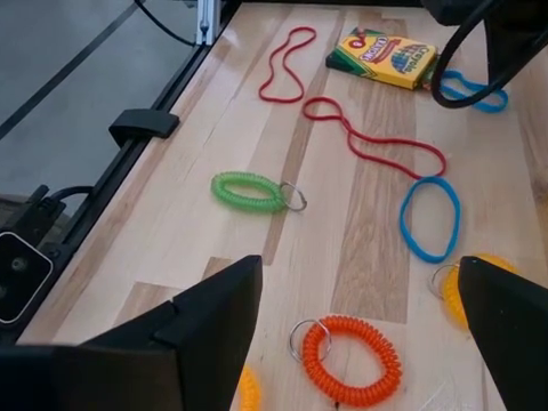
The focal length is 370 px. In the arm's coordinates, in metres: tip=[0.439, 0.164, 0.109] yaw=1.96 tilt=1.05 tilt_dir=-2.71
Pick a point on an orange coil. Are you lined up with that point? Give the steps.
Orange coil: at (377, 389)
Going straight down, the gripper lands at: (357, 382)
Gap right in the image ≈ 0.010 m
Gap up in the image ≈ -0.004 m
Image right, in the arm's axes = (cos(yaw), sin(yaw)) = (cos(1.96), sin(1.96)) = (-0.379, 0.925)
Image up, in the arm's axes = (-sin(yaw), cos(yaw)) = (-0.925, -0.379)
Move = gap right × image right + gap up × image up = 0.010 × (-0.379, 0.925) + (-0.004) × (-0.925, -0.379) = (0.000, 0.011) m
New position = tip + move = (0.439, 0.164) + (0.000, 0.011) = (0.439, 0.175) m
Distance to move = √(0.000² + 0.011²) = 0.011 m
Lined up (within 0.02 m)? 0.011 < 0.02, so yes
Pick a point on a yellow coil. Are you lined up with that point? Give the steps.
Yellow coil: at (250, 393)
Going straight down, the gripper lands at: (357, 382)
Gap right in the image ≈ -0.057 m
Gap up in the image ≈ -0.006 m
Image right, in the arm's axes = (cos(yaw), sin(yaw)) = (cos(1.96), sin(1.96)) = (-0.379, 0.925)
Image up, in the arm's axes = (-sin(yaw), cos(yaw)) = (-0.925, -0.379)
Move = gap right × image right + gap up × image up = -0.057 × (-0.379, 0.925) + (-0.006) × (-0.925, -0.379) = (0.027, -0.050) m
New position = tip + move = (0.439, 0.164) + (0.027, -0.050) = (0.466, 0.114) m
Distance to move = √(0.027² + (-0.050)²) = 0.057 m
Lined up (within 0.02 m)? 0.057 ≥ 0.02, so no
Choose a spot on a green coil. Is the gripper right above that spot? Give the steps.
Green coil: at (271, 204)
Going straight down, the gripper lands at: (357, 382)
Gap right in the image ≈ -0.057 m
Gap up in the image ≈ 0.121 m
Image right, in the arm's axes = (cos(yaw), sin(yaw)) = (cos(1.96), sin(1.96)) = (-0.379, 0.925)
Image up, in the arm's axes = (-sin(yaw), cos(yaw)) = (-0.925, -0.379)
Move = gap right × image right + gap up × image up = -0.057 × (-0.379, 0.925) + 0.121 × (-0.925, -0.379) = (-0.090, -0.099) m
New position = tip + move = (0.439, 0.164) + (-0.090, -0.099) = (0.349, 0.065) m
Distance to move = √((-0.090)² + (-0.099)²) = 0.134 m
Lined up (within 0.02 m)? 0.134 ≥ 0.02, so no
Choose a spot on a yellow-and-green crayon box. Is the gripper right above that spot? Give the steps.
Yellow-and-green crayon box: at (389, 58)
Going straight down, the gripper lands at: (357, 382)
Gap right in the image ≈ 0.046 m
Gap up in the image ≈ 0.294 m
Image right, in the arm's axes = (cos(yaw), sin(yaw)) = (cos(1.96), sin(1.96)) = (-0.379, 0.925)
Image up, in the arm's axes = (-sin(yaw), cos(yaw)) = (-0.925, -0.379)
Move = gap right × image right + gap up × image up = 0.046 × (-0.379, 0.925) + 0.294 × (-0.925, -0.379) = (-0.289, -0.069) m
New position = tip + move = (0.439, 0.164) + (-0.289, -0.069) = (0.150, 0.095) m
Distance to move = √((-0.289)² + (-0.069)²) = 0.297 m
Lined up (within 0.02 m)? 0.297 ≥ 0.02, so no
